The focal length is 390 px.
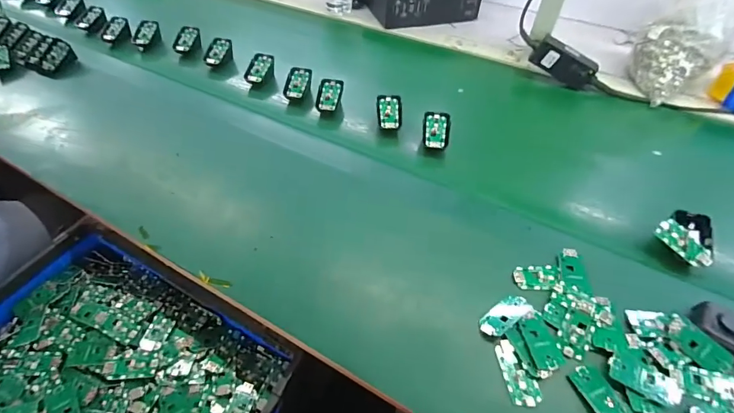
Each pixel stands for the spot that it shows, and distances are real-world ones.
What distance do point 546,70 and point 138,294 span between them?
0.82m

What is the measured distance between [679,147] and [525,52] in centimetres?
36.0

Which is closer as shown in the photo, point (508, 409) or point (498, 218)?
point (508, 409)

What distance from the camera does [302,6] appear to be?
105.1 centimetres

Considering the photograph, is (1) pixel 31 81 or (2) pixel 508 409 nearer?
(2) pixel 508 409

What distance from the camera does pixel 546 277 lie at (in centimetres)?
49.8

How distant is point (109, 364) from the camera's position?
48.7cm

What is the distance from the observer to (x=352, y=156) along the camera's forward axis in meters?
0.69

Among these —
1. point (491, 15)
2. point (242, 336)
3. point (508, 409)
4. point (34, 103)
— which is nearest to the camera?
point (508, 409)

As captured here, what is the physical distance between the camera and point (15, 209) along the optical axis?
1.972 ft

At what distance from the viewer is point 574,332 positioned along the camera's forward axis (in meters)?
0.45

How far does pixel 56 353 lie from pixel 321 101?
0.54m

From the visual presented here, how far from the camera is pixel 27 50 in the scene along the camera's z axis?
76.7cm

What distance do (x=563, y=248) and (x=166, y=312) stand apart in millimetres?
551

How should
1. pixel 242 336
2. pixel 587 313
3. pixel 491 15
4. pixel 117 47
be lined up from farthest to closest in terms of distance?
1. pixel 491 15
2. pixel 117 47
3. pixel 242 336
4. pixel 587 313

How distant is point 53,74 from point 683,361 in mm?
1149

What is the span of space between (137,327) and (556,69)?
841 millimetres

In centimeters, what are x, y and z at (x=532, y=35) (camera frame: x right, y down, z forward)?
(32.2, -33.4, 77.4)

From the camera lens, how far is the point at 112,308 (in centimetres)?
54.2

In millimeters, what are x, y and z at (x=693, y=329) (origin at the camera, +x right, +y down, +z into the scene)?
(352, 133, 451)

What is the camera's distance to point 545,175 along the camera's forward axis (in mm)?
898

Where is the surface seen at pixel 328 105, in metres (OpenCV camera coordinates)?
(-0.070, -0.181, 0.686)

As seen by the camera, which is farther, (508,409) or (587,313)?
(587,313)
